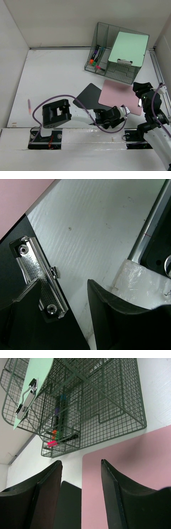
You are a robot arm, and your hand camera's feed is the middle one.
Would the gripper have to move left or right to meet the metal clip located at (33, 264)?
left
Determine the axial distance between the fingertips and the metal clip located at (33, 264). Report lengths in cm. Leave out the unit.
1.3
